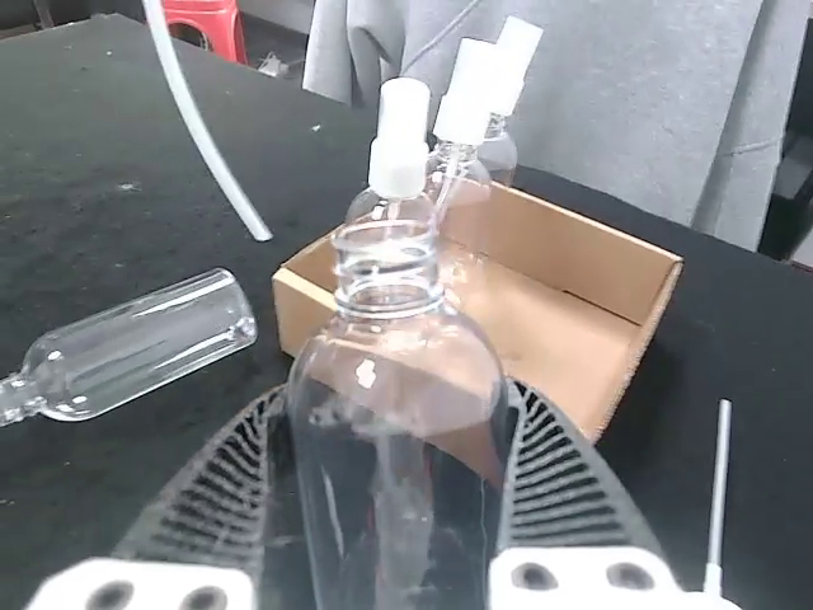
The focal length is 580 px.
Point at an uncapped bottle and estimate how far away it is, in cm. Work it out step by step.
Pixel: (128, 341)
Edge pixels: (103, 310), (137, 397)
Size in the image = √((137 - 103)² + (397 - 310)²) = 93 px
Real size ≈ 4.3 cm
Depth = focal length × real size / size in the image = 580 × 4.3 / 93 = 26.8 cm
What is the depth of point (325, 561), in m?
0.114
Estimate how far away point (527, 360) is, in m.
0.297
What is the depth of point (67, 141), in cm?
42.7
